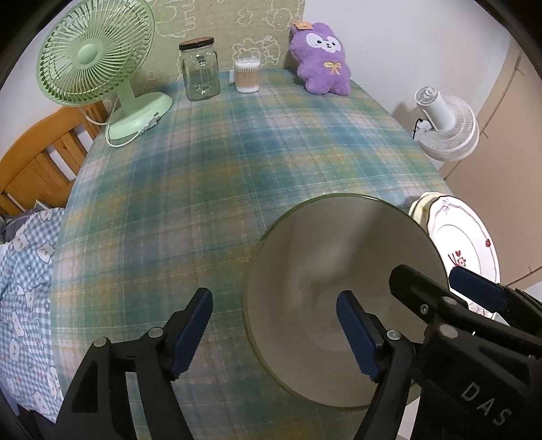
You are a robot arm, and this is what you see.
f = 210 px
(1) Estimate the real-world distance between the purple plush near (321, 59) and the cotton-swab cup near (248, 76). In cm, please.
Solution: approx. 17.0 cm
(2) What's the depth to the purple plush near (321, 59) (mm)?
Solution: approx. 327 mm
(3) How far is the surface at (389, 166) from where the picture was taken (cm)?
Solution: approx. 29.1 cm
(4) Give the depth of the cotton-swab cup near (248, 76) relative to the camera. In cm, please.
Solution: approx. 33.6 cm
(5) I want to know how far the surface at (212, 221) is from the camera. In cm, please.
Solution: approx. 22.8 cm
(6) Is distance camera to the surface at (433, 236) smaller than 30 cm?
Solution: yes
